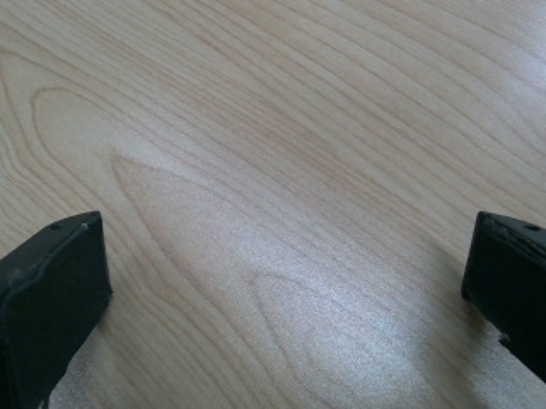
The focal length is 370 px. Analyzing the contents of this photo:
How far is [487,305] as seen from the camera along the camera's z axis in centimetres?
8.1

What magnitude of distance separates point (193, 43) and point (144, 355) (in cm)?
10.9

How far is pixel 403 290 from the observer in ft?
0.33

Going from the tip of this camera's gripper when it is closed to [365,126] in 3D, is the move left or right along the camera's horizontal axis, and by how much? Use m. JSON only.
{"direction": "right", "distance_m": 0.028}

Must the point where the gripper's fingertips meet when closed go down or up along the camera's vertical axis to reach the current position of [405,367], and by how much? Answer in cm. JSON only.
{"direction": "down", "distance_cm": 3.3}

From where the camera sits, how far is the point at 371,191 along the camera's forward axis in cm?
11.2

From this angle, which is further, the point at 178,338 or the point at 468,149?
the point at 468,149

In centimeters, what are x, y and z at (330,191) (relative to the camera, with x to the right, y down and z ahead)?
(1.7, -0.4, 11.2)

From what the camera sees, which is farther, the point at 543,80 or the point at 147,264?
the point at 543,80

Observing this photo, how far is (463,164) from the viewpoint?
0.12m

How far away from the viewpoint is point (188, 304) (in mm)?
95

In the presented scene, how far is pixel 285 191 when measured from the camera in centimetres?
11.1

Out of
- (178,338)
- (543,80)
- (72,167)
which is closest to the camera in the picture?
(178,338)

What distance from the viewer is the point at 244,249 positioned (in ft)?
0.34

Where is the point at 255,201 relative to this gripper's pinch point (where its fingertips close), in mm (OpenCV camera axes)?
(-8, -7, -4)

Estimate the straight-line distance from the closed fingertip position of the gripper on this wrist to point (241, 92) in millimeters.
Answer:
49

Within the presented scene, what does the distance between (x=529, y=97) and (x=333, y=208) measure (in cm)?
8.4

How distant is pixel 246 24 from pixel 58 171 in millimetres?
88

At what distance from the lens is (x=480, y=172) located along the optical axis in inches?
4.62

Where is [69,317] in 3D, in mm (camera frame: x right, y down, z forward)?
(-38, 21, 67)

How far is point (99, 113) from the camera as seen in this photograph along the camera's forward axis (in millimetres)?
121

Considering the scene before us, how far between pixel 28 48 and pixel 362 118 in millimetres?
126

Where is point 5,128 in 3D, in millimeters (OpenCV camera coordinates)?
(-88, -25, 117)

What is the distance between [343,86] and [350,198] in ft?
0.15

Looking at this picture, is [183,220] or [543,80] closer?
[183,220]

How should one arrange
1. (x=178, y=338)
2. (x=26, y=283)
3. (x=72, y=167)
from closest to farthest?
(x=26, y=283)
(x=178, y=338)
(x=72, y=167)

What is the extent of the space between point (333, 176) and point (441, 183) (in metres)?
0.03
